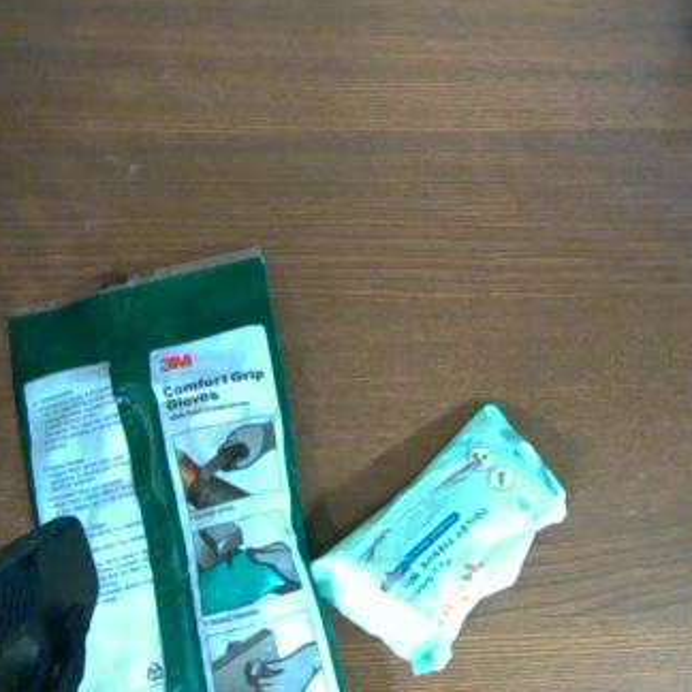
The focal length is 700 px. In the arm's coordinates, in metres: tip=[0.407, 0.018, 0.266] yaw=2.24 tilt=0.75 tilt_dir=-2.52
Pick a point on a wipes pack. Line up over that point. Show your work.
Wipes pack: at (430, 556)
Spot straight below the gripper: (413, 526)
Offset right in the picture ≈ 0.007 m
Offset up in the picture ≈ -0.013 m
Picture right, in the arm's axes = (cos(yaw), sin(yaw)) = (cos(2.24), sin(2.24)) = (-0.620, 0.784)
Picture up, in the arm's axes = (-sin(yaw), cos(yaw)) = (-0.784, -0.620)
Move = offset right × picture right + offset up × picture up = 0.007 × (-0.620, 0.784) + (-0.013) × (-0.784, -0.620) = (0.006, 0.014) m
New position = tip + move = (0.407, 0.018) + (0.006, 0.014) = (0.413, 0.032) m
Distance to move = √(0.006² + 0.014²) = 0.015 m
Lined up before the move (within 0.02 m)? 0.015 < 0.02, so yes
